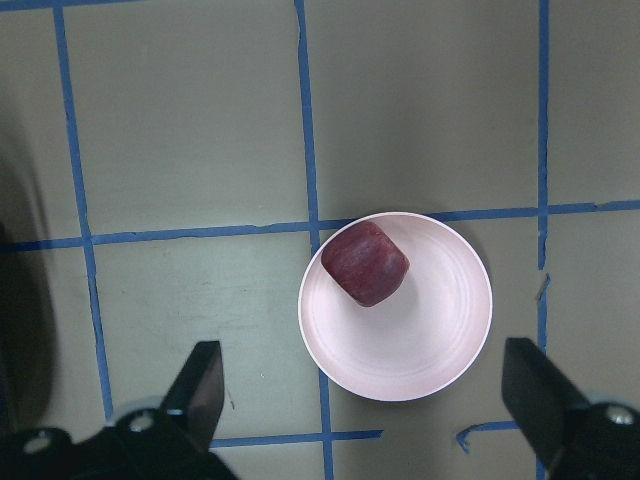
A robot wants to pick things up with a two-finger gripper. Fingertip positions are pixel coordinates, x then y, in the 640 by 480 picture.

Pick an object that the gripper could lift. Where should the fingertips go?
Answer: [[322, 281], [408, 242]]

